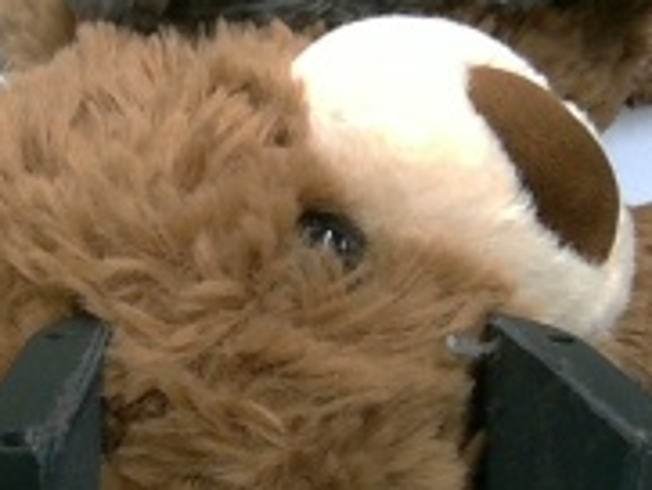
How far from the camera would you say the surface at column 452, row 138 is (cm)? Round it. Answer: 12 cm, roughly.
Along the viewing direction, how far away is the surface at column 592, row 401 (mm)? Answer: Estimated at 74 mm.
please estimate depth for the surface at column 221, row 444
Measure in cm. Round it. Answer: Estimated at 8 cm.
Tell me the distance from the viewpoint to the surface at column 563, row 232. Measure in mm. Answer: 112 mm or so.
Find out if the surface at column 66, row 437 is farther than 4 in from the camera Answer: No.
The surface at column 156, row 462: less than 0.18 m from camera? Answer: Yes.
